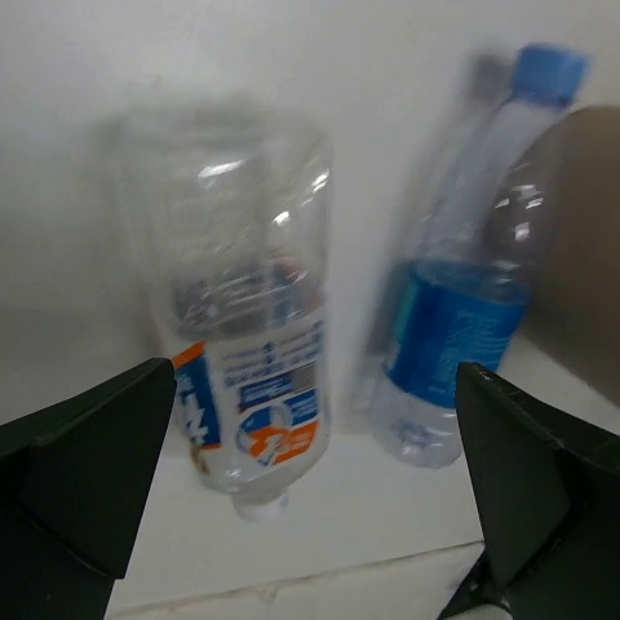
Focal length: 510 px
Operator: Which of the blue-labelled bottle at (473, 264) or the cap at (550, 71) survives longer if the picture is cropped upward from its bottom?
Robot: the cap
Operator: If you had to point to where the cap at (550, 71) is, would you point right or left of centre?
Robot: right
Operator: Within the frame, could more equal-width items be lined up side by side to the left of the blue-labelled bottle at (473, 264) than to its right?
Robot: yes
